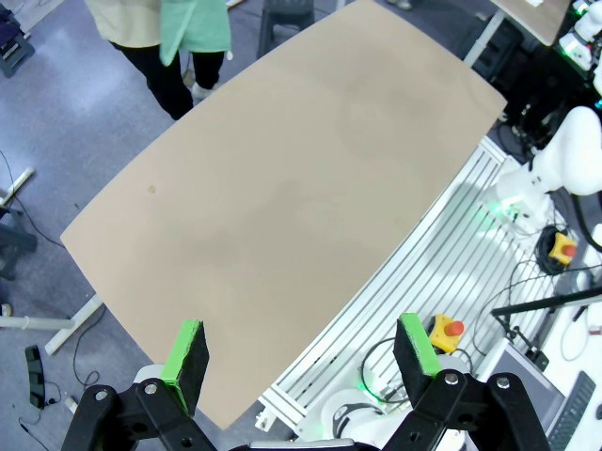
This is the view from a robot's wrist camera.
Query: Which one's nearer, pixel [561, 433] or pixel [256, 26]?
1: pixel [561, 433]
2: pixel [256, 26]
Result: 1
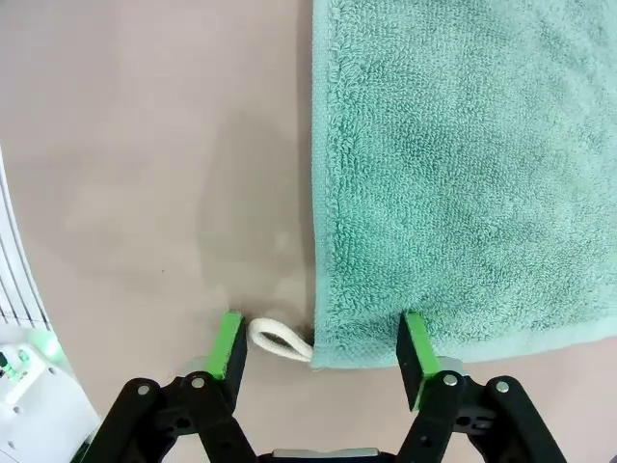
Query: Which one's nearer, pixel [46, 412] or pixel [509, 361]?
1: pixel [509, 361]
2: pixel [46, 412]
Result: 1
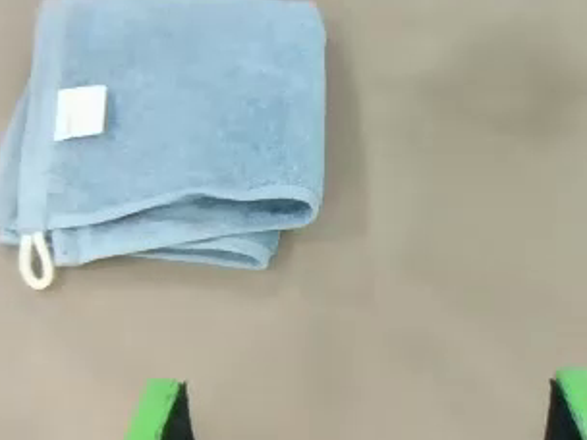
Query: Which one's nearer, pixel [99, 35] or pixel [240, 359]?
1: pixel [240, 359]
2: pixel [99, 35]
Result: 1
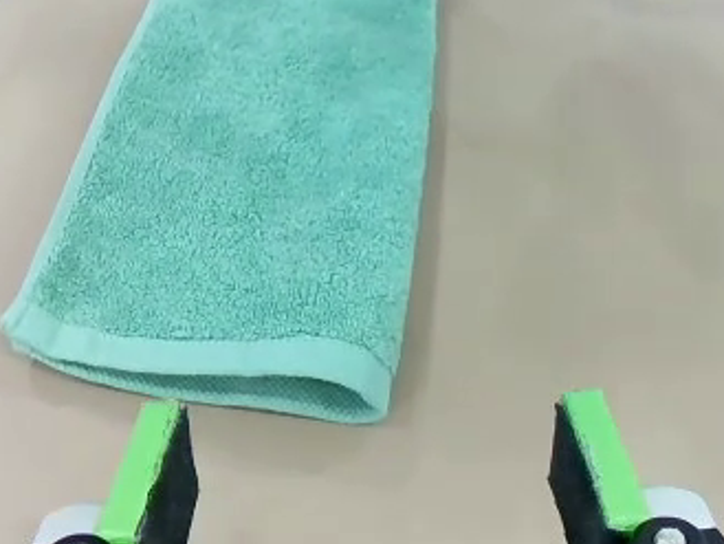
Query: Which one's nearer, pixel [346, 38] or pixel [370, 443]?
1: pixel [370, 443]
2: pixel [346, 38]
Result: 1
